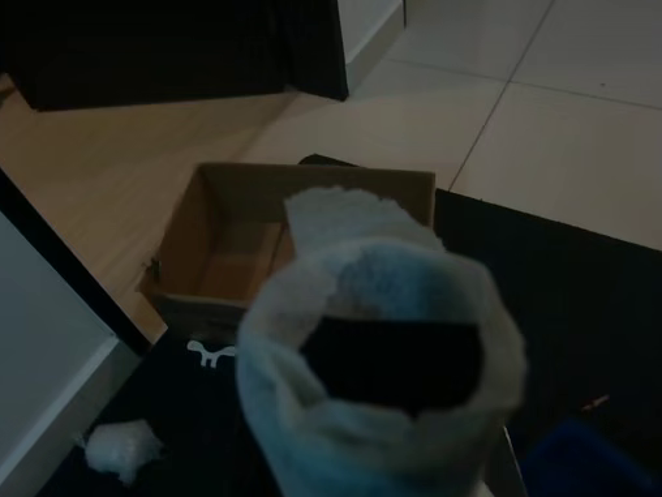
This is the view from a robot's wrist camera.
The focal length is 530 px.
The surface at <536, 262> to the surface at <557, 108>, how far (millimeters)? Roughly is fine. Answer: about 551mm
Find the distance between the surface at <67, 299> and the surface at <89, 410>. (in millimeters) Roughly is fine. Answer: about 217mm
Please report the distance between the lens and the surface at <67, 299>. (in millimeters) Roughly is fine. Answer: about 755mm
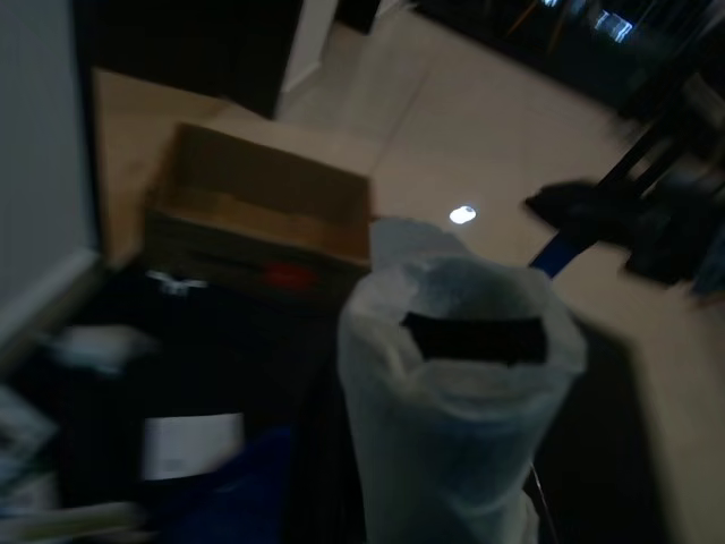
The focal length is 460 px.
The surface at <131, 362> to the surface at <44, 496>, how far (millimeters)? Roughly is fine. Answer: about 219mm
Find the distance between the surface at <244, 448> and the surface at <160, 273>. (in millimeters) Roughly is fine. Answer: about 383mm
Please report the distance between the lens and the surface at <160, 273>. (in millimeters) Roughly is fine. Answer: about 896mm
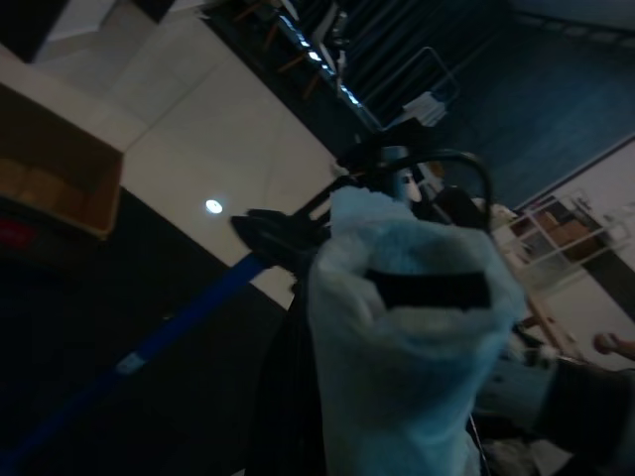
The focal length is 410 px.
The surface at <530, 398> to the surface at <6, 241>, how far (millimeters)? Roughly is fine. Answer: about 844mm
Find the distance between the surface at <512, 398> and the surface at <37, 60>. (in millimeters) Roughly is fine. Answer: about 1629mm
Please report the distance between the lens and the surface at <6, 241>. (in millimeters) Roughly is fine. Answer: about 718mm
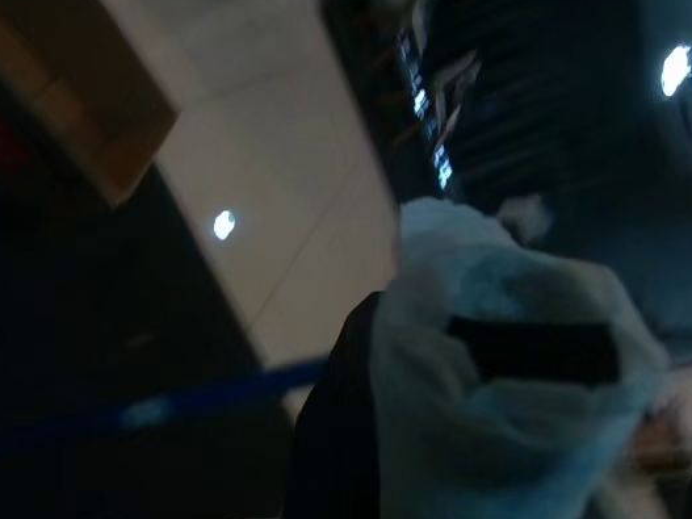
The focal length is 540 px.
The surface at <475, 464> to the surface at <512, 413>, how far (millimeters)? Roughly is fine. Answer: about 12mm
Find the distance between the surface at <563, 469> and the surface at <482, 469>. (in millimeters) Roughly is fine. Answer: about 16mm
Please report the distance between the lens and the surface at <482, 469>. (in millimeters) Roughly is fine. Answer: about 100mm
